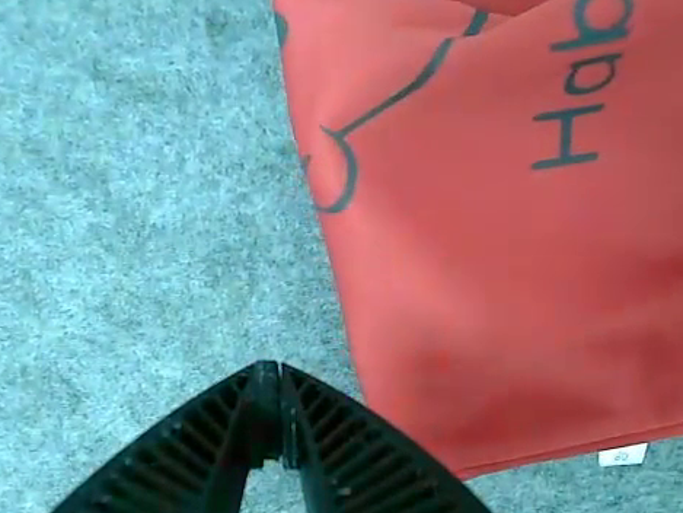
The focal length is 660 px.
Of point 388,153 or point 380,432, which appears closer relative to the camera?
point 380,432

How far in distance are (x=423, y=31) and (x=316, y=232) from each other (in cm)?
6.4

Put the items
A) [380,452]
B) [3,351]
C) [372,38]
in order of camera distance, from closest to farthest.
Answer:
[380,452] → [372,38] → [3,351]

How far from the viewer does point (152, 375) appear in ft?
0.70

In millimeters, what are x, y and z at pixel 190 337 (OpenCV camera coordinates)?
(-49, 26, 210)

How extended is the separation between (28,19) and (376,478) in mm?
149

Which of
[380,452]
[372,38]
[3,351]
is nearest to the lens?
[380,452]

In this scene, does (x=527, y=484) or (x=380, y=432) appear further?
(x=527, y=484)

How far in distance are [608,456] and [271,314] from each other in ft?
0.42

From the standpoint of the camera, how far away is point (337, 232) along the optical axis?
18.1 cm

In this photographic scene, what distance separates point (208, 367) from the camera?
8.43 inches

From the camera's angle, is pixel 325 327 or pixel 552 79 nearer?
pixel 552 79

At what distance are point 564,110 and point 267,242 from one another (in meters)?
0.09

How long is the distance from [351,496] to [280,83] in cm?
12.2

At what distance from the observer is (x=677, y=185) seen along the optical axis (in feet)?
0.59

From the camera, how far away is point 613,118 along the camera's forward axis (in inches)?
6.84

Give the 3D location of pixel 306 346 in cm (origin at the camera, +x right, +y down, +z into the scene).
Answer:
(-1.1, 2.9, 21.3)

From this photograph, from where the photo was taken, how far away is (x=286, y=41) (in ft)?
0.57

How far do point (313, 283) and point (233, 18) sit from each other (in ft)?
0.26

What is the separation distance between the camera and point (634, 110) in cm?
17.3

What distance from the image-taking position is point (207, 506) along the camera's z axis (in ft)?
0.30

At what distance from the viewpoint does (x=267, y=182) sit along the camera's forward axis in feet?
0.63

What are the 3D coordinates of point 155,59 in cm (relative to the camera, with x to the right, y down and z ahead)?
(-5.0, -5.3, 17.7)
